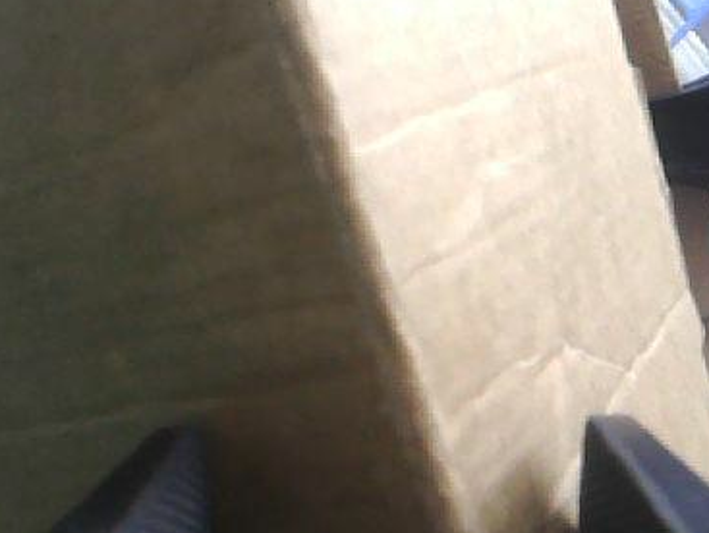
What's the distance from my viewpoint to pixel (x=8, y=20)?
approx. 0.111 m
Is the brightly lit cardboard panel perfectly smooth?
No, the brightly lit panel is creased and wrinkled.
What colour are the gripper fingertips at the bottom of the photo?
The gripper fingertips are dark grey.
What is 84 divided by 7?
It is 12.
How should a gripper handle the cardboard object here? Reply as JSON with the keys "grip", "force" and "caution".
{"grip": "pinch it along an edge or flap", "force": "gentle to moderate", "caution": "avoid crushing or tearing it where it is already weakened"}
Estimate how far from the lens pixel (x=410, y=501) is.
approx. 0.105 m
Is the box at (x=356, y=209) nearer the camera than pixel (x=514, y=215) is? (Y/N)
Y
